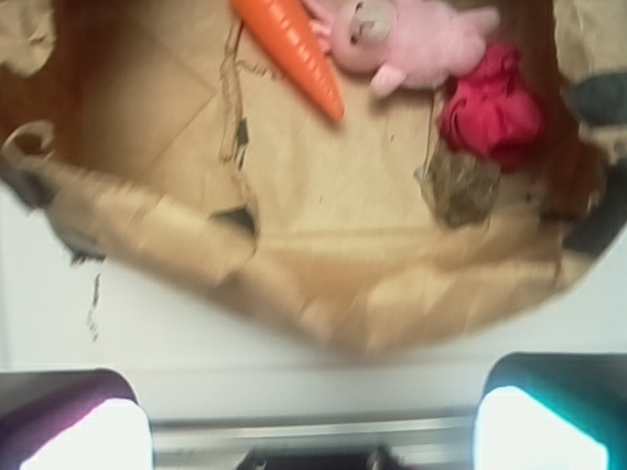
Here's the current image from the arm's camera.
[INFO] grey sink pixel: not in frame
